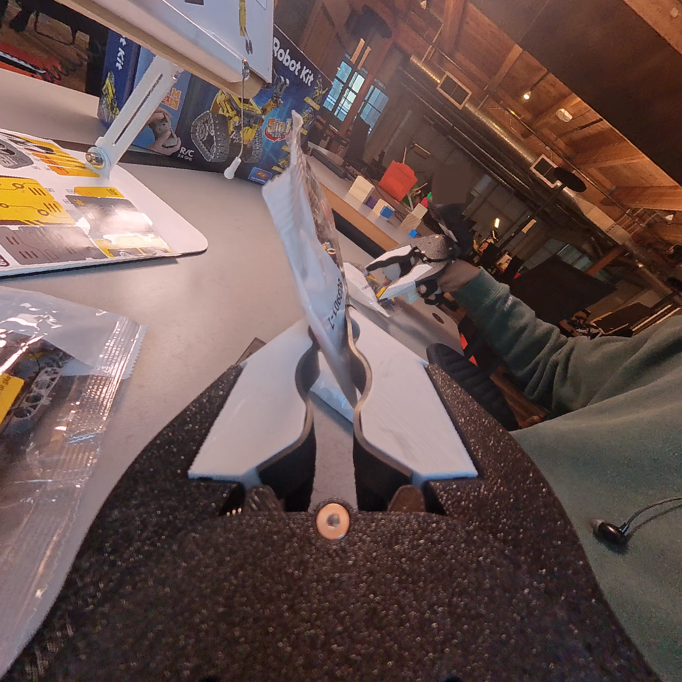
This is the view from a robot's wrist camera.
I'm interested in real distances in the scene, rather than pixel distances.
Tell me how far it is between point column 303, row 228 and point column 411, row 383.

6.2 cm.

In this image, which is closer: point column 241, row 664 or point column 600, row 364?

Point column 241, row 664.

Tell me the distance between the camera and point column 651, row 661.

16.0 cm.

